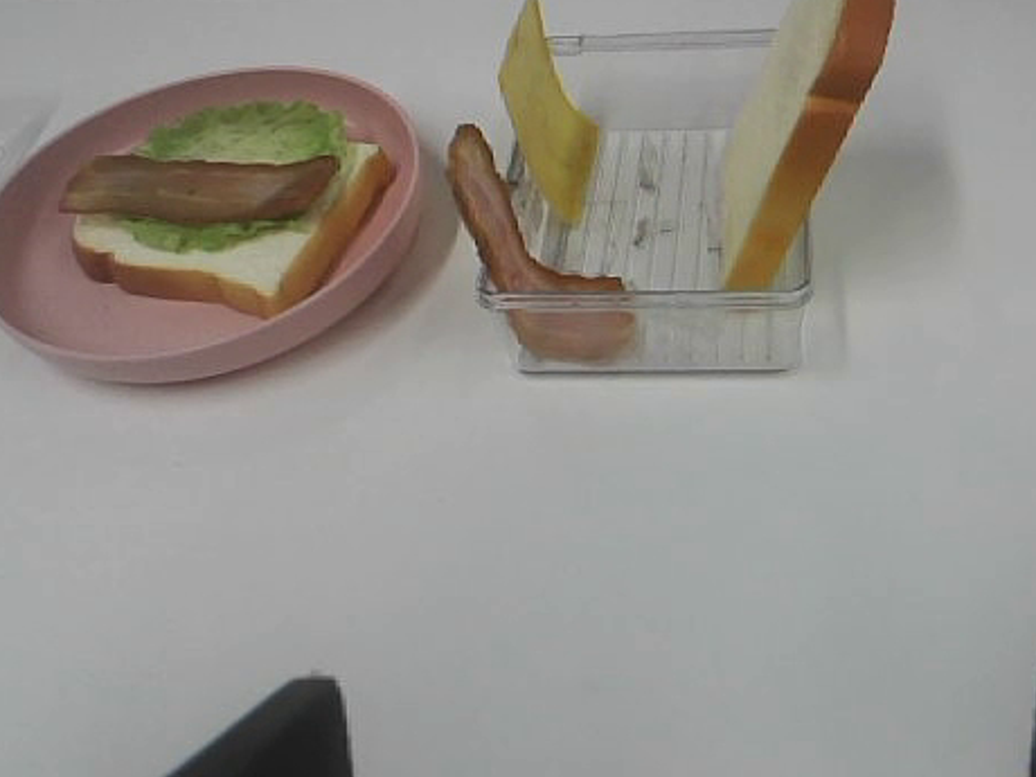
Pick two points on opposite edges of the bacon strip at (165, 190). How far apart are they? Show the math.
True span ≈ 12.3 cm
Edges: (66, 190), (323, 190)
Apparent span = 323 − 66 = 257 px
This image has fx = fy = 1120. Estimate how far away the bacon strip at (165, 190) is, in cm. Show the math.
Distance = focal length × true span ÷ apparent span = 1120 × 12.3 ÷ 257 = 53.6 cm
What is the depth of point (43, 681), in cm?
40.2
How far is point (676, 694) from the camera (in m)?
0.381
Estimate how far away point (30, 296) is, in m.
0.520
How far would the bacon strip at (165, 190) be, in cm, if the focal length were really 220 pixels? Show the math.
Distance = focal length × true span ÷ apparent span = 220 × 12.3 ÷ 257 = 10.5 cm
